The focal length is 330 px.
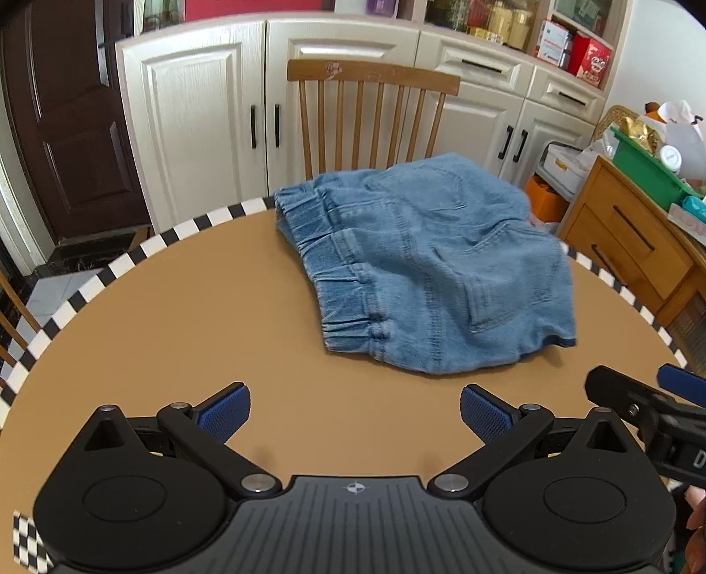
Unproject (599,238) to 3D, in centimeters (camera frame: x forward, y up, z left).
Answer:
(72.8, 20.0, -69.2)

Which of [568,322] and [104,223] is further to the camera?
[104,223]

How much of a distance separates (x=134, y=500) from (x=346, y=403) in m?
0.19

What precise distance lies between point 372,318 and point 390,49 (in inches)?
33.99

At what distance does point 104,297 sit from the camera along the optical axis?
264mm

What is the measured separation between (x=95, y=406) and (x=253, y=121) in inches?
34.24

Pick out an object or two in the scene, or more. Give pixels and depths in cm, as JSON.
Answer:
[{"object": "elastic waistband", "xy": [341, 289], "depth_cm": 25.7}, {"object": "wooden spindle-back chair", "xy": [372, 72], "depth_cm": 69.1}]

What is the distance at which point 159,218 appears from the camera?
0.96m

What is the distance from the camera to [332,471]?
0.649 ft

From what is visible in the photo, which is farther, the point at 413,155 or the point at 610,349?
the point at 413,155

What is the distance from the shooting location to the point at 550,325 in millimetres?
255

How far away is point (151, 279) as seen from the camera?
0.28 m

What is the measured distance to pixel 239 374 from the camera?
23.6 cm

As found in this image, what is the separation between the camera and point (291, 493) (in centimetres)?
5.6

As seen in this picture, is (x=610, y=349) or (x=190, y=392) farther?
(x=610, y=349)

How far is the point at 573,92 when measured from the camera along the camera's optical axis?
808mm

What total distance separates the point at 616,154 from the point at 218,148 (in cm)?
115.3

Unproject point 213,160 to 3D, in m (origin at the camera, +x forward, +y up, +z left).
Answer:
(0.864, 0.453, 0.436)
